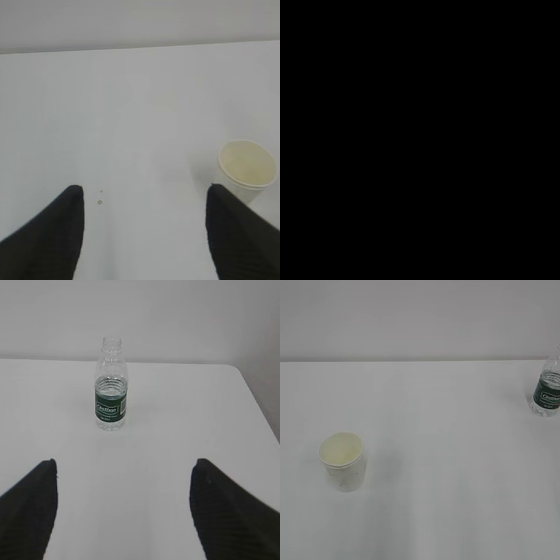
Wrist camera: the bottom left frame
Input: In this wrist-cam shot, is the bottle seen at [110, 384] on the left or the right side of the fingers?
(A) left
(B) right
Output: A
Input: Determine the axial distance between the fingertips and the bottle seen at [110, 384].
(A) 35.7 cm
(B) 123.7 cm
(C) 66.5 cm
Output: A
